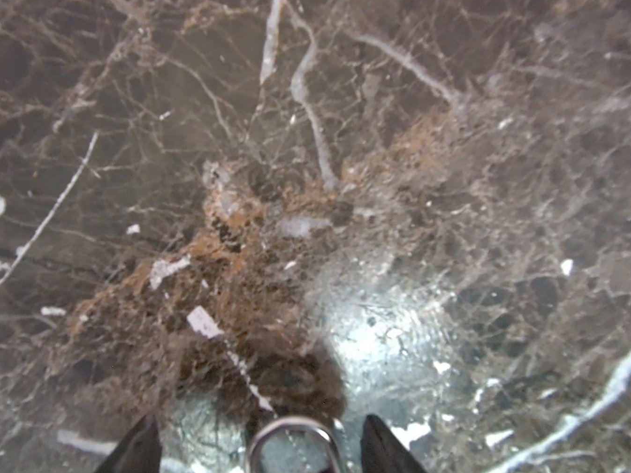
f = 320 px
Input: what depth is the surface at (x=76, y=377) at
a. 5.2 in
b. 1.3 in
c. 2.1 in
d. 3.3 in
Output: d. 3.3 in
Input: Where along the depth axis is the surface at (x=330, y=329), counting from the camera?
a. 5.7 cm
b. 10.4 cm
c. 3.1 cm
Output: b. 10.4 cm
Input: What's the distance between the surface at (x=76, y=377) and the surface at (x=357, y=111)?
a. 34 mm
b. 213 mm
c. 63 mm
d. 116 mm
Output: d. 116 mm
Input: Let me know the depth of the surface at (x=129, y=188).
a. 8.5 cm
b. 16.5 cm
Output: a. 8.5 cm
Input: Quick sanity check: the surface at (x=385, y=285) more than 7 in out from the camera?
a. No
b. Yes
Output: a. No
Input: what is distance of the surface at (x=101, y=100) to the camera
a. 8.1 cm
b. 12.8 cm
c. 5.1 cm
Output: a. 8.1 cm
